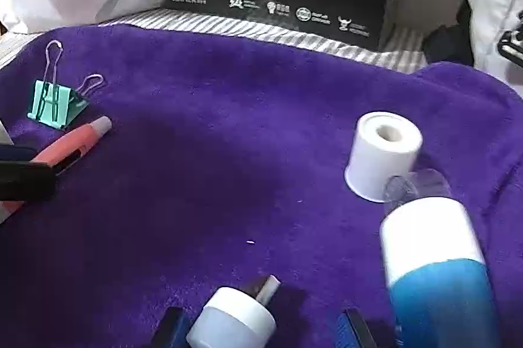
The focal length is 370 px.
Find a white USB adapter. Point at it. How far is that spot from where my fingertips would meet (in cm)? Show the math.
Where the fingertips would meet: pixel (266, 325), depth ~ 12.9 cm
White USB adapter: pixel (234, 334), depth ~ 10.8 cm
Forward = object depth - fingertip depth = 10.8 - 12.9 = -2.1 cm
Right of the fingertips ~ -1.0 cm
Down from the fingertips ~ -0.3 cm
Distance = sqrt(forward**2 + right**2 + down**2) = sqrt((-2.1)**2 + (-1.0)**2 + (-0.3)**2) = 2.3 cm
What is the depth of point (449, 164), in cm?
16.9
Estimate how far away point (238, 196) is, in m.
0.17
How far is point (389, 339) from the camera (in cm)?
12.6
